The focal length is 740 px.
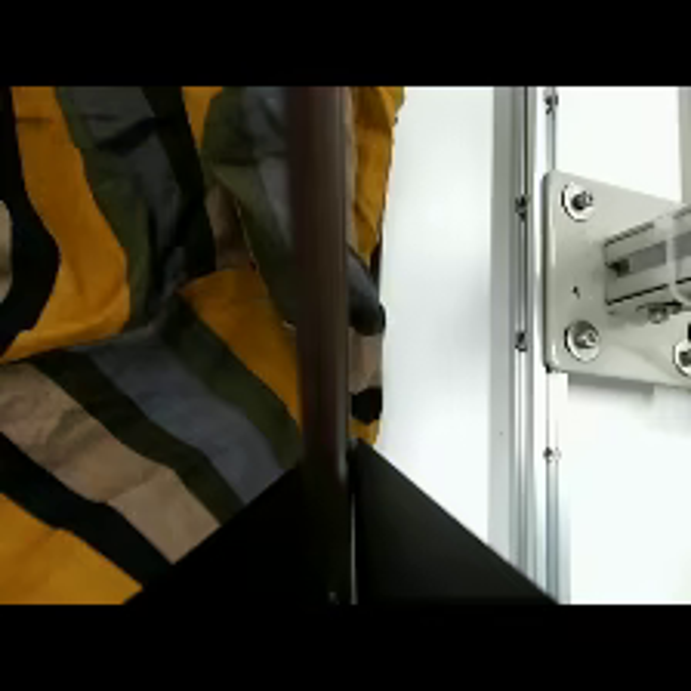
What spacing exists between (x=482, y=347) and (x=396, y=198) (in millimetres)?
80

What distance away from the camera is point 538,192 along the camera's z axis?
0.36 metres

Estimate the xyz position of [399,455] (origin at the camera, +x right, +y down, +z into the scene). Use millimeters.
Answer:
(33, 43, 323)

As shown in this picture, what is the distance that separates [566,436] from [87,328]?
21.6 centimetres

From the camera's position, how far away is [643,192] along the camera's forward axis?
1.297 ft

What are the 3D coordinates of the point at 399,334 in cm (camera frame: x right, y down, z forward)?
(3.4, -1.0, 33.3)

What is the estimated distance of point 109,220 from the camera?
247 millimetres

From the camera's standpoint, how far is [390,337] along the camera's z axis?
33.2cm

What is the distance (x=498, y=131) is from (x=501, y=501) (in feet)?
0.61

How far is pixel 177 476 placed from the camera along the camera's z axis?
26.1 centimetres

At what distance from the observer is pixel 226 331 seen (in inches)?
10.86

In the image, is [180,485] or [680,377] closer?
[180,485]

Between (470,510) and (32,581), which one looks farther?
(470,510)

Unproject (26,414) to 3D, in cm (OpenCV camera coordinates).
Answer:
(-9.4, 1.8, 23.3)

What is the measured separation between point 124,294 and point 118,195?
34mm

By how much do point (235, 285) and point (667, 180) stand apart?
268 millimetres

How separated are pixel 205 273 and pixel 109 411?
0.203 feet

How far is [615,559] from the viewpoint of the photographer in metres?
0.34

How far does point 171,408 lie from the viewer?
266mm

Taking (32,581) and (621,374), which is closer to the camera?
(32,581)

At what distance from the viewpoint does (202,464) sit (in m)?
0.27
